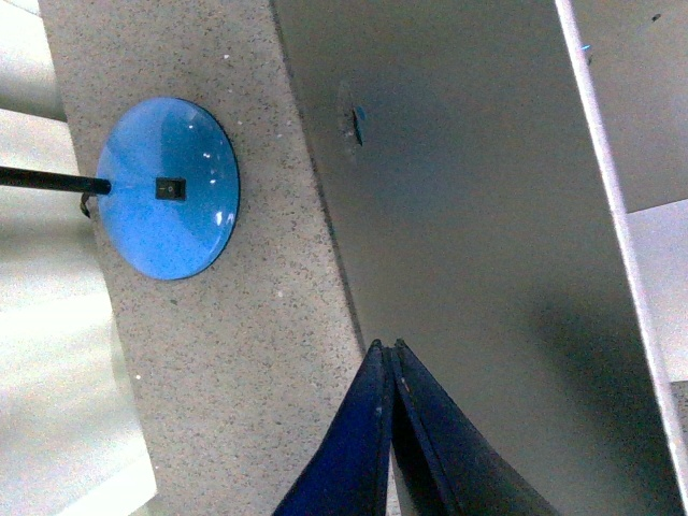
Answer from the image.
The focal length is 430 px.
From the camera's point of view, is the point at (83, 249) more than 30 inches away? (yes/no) no
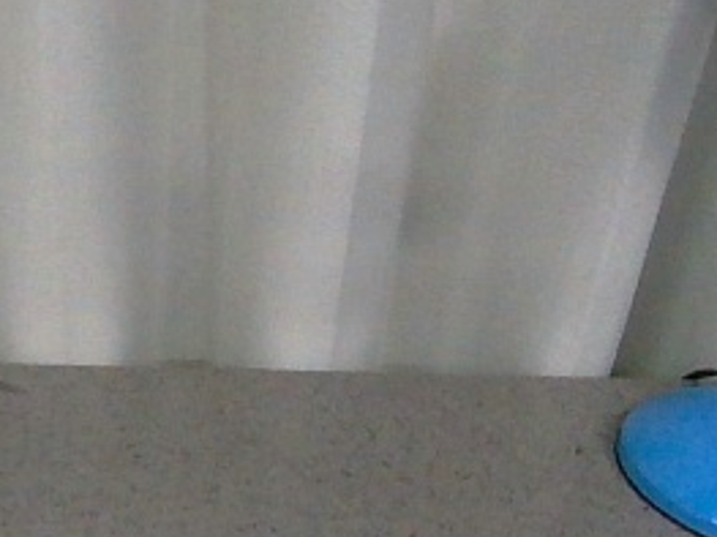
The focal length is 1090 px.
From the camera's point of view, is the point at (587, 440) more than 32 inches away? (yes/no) no
